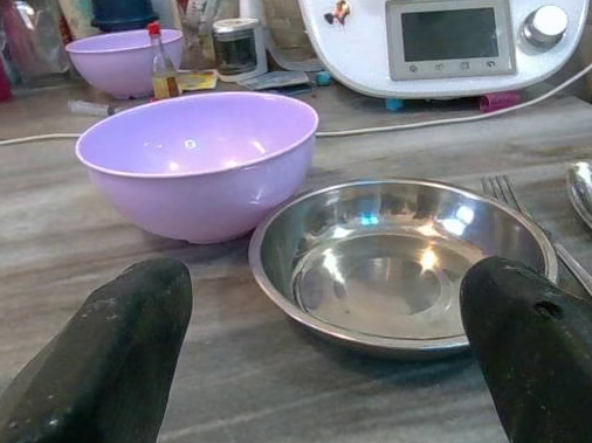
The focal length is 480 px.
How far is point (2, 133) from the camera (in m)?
0.484
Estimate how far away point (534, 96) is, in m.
0.469
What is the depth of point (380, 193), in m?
0.267
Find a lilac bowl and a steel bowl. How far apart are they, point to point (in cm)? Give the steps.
Lilac bowl: at (243, 150), depth ≈ 31.7 cm
Steel bowl: at (364, 261), depth ≈ 24.9 cm
Gap in the image plane ≈ 10.2 cm
Depth gap = 31.7 - 24.9 = 6.8 cm
Total distance = √(gap in the image plane² + depth gap²) = √(10.2² + 6.8²) = 12.3 cm
